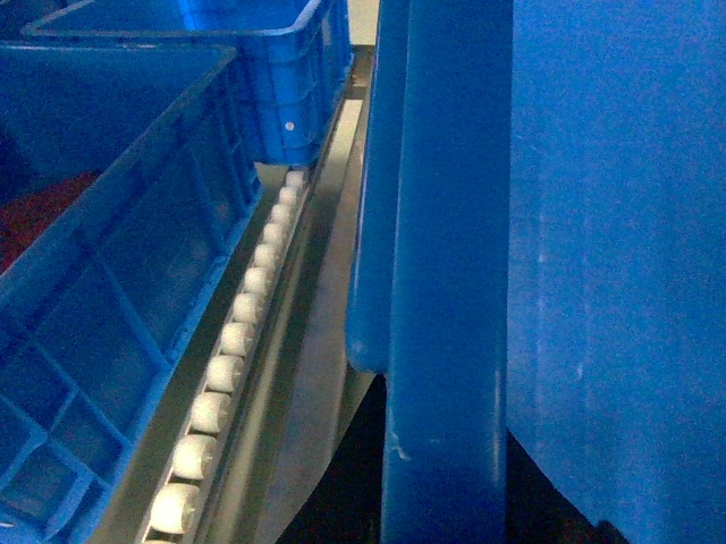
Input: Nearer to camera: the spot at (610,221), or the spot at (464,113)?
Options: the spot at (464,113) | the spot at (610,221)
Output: the spot at (464,113)
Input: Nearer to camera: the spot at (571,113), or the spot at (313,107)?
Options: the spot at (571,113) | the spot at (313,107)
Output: the spot at (571,113)
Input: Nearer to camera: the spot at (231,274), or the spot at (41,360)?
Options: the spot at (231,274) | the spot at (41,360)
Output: the spot at (41,360)
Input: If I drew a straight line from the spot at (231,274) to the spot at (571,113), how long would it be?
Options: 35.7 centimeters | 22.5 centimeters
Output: 35.7 centimeters
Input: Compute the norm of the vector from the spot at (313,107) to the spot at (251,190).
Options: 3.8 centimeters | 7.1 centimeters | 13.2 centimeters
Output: 13.2 centimeters
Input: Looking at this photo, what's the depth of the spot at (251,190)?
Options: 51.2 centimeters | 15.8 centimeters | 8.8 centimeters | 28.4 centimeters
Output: 51.2 centimeters
